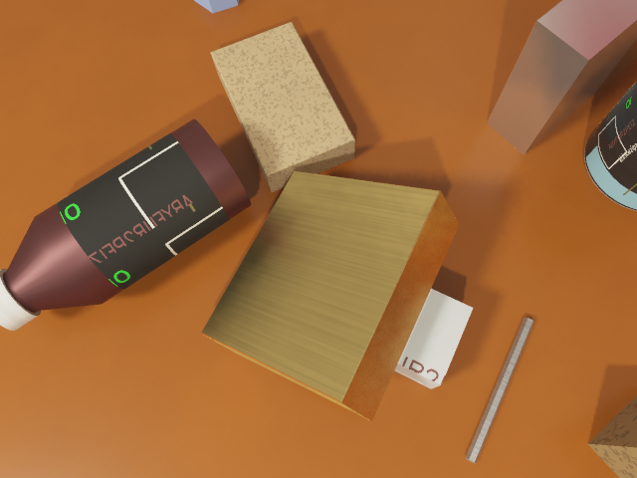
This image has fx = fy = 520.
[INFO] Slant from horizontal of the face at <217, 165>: 30°
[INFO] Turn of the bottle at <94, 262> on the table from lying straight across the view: 36°
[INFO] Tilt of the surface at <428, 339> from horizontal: 0°
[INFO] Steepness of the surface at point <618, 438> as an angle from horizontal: 90°
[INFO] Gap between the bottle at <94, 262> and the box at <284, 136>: 1.6 cm
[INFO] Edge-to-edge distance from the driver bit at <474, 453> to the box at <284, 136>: 13.5 cm
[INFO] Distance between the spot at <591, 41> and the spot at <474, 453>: 20.5 cm
